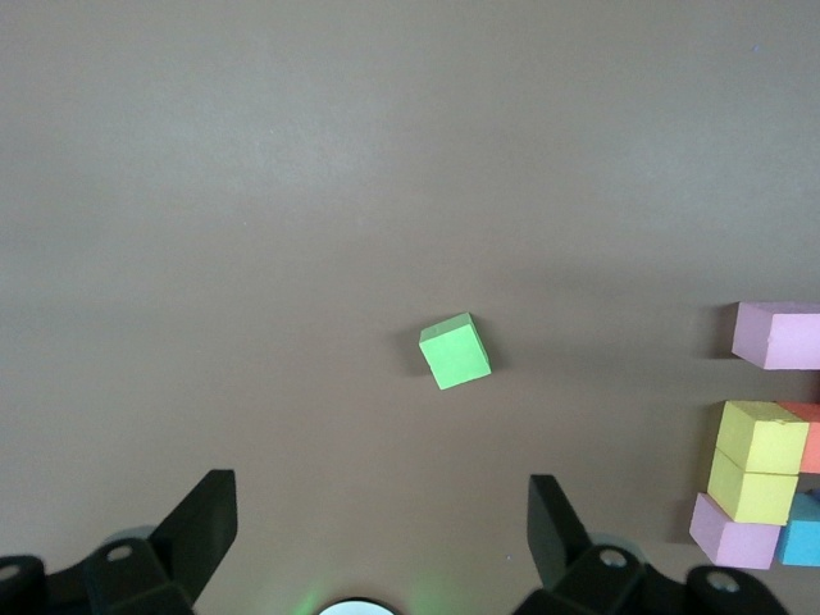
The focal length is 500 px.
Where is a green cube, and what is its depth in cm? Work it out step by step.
Pixel: (454, 351)
Opposite edges: (442, 323), (465, 381)
Size in the image = √((465 - 442)² + (381 - 323)²) = 62 px
Real size ≈ 6.9 cm
Depth = focal length × real size / size in the image = 500 × 6.9 / 62 = 55.6 cm
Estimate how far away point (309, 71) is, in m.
0.533
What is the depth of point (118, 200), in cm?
57.4
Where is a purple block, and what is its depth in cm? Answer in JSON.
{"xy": [775, 333], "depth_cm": 51.4}
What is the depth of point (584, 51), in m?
0.517
